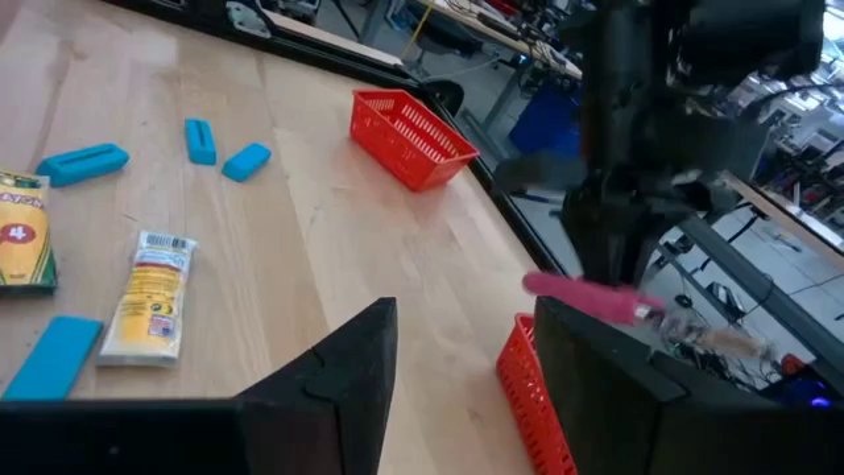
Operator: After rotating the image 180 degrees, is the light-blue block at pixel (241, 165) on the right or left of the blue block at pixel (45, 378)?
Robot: left
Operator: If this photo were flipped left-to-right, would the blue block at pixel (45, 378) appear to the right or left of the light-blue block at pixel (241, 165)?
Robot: right
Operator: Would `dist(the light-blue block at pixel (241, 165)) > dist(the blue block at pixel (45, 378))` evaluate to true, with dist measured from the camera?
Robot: yes
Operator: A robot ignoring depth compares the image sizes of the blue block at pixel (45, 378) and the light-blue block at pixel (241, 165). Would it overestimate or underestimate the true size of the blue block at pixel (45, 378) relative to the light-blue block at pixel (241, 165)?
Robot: overestimate
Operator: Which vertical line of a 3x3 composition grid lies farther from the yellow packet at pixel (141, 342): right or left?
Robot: right
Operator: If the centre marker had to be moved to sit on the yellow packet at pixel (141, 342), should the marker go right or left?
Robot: left
